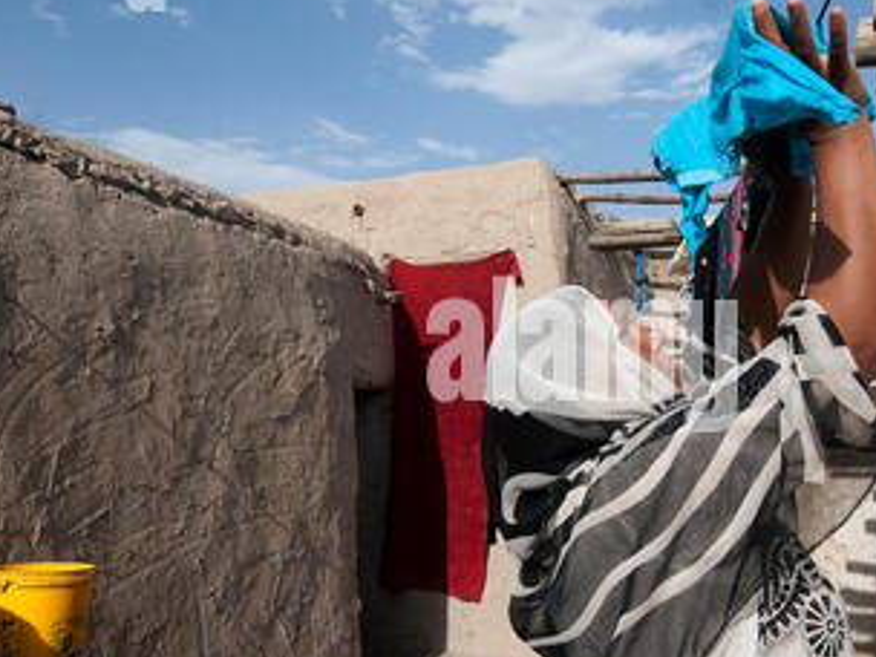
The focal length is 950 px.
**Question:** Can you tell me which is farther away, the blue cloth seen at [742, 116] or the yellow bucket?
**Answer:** The more distant is the yellow bucket.

